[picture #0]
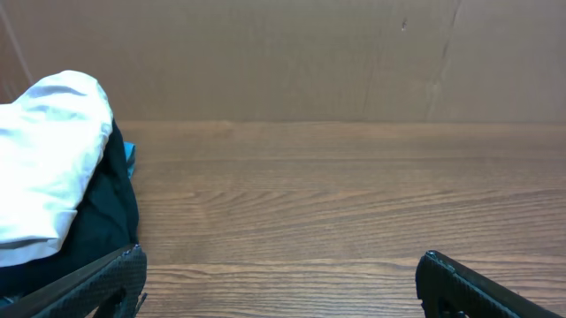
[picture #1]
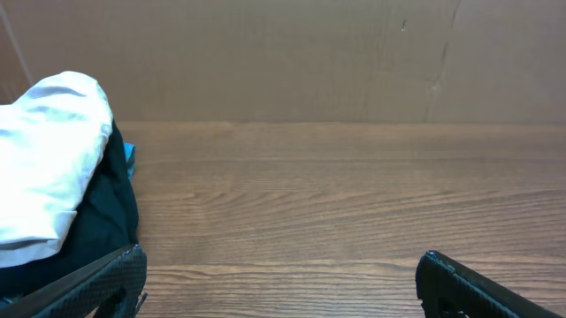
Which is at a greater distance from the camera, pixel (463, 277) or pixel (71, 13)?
Pixel (71, 13).
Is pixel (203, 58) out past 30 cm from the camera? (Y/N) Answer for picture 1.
Y.
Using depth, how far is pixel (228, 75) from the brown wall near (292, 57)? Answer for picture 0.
~13.0 cm.
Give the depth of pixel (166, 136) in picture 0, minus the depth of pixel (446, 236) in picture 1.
19.7 cm.
